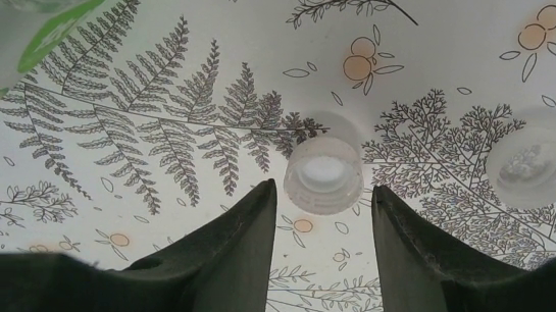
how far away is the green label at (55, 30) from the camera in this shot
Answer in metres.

About 0.103 m.

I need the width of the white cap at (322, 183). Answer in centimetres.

About 3.1 cm.

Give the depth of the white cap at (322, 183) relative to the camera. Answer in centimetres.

About 16.9 cm.

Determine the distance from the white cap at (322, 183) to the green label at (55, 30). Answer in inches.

About 4.2 in.

